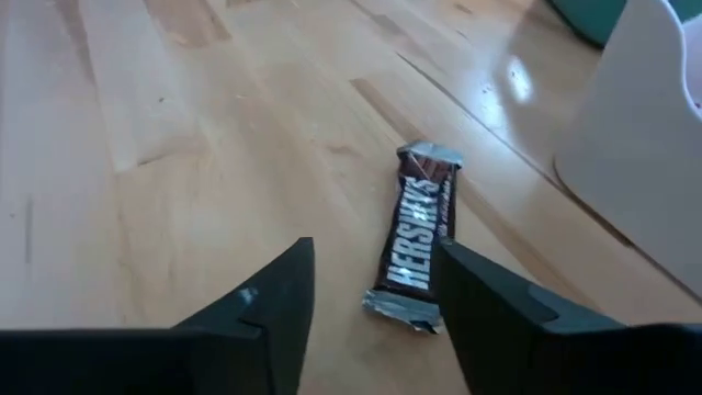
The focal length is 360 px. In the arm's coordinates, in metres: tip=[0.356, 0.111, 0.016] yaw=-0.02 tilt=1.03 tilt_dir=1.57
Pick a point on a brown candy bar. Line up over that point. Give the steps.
Brown candy bar: pixel (416, 239)
Where the gripper would land: (380, 280)
Error right in the picture: about 0.014 m
Error up in the picture: about 0.017 m
Picture right, in the arm's axes = (cos(yaw), sin(yaw)) = (cos(-0.02), sin(-0.02)) = (1.000, -0.020)
Picture up, in the arm's axes = (-sin(yaw), cos(yaw)) = (0.020, 1.000)
Move = error right * picture right + error up * picture up = 0.014 * (1.000, -0.020) + 0.017 * (0.020, 1.000) = (0.014, 0.017) m
Goal = tip + move = (0.356, 0.111) + (0.014, 0.017) = (0.370, 0.128) m
Distance to move = sqrt(0.014^2 + 0.017^2) = 0.022 m
Already lined up (within 0.02 m)? 0.022 >= 0.02, so no
